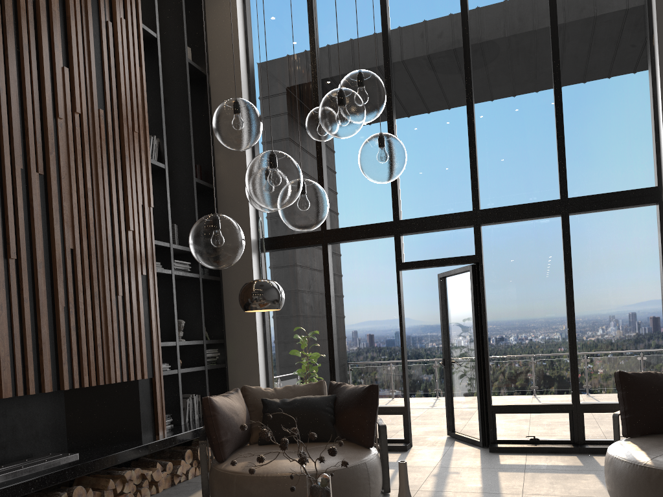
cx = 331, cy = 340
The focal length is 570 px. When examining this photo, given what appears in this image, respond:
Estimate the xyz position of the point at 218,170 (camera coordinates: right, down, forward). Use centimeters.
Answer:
(-136, -204, 680)

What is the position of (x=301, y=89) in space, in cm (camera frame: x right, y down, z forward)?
(-36, -297, 669)

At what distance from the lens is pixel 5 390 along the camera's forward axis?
3795 mm

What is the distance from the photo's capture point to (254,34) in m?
6.88

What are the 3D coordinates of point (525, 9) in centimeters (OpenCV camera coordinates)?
(199, -340, 581)

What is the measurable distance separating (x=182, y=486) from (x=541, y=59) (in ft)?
18.0

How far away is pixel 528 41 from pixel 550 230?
1.95 meters

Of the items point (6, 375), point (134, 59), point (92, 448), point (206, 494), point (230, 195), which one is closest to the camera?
point (6, 375)

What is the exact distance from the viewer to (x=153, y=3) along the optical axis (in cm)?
588

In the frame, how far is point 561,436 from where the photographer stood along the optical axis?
5.78m

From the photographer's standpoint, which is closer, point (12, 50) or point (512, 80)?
point (12, 50)

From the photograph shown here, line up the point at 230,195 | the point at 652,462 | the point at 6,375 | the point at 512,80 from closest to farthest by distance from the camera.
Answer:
the point at 652,462, the point at 6,375, the point at 512,80, the point at 230,195

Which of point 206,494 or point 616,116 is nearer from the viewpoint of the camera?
point 206,494

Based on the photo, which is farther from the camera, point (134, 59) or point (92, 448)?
point (134, 59)

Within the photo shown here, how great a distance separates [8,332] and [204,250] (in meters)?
2.29

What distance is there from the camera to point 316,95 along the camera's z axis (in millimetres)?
6515

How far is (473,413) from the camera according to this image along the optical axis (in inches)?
247

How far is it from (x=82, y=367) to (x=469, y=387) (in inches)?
157

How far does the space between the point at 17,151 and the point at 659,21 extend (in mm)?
5568

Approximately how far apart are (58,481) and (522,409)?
431 cm

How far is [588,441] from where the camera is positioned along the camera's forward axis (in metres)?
5.66

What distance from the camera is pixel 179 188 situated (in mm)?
6424

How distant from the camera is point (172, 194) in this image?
646 centimetres
